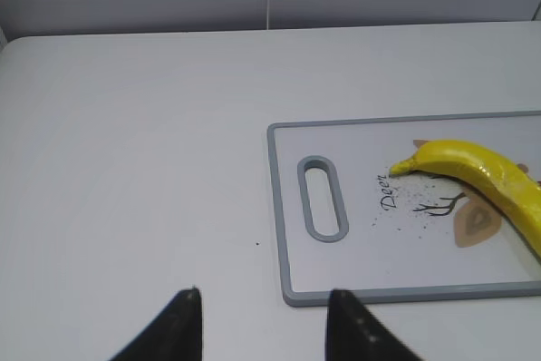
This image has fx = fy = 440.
How big is the gap between the gripper tips and the banana?
386 millimetres
Left or right: which way must the jaws travel to line up with the board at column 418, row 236?
right
